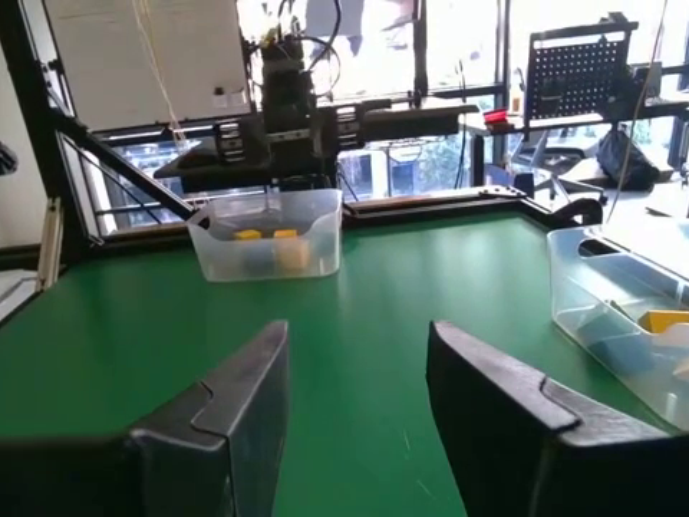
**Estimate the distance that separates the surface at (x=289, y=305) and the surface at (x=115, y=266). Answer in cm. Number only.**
32.7

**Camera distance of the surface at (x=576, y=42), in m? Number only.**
2.254

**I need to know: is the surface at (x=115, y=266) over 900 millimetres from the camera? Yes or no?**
No.

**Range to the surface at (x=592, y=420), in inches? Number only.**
2.5

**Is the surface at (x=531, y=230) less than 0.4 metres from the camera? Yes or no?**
No.

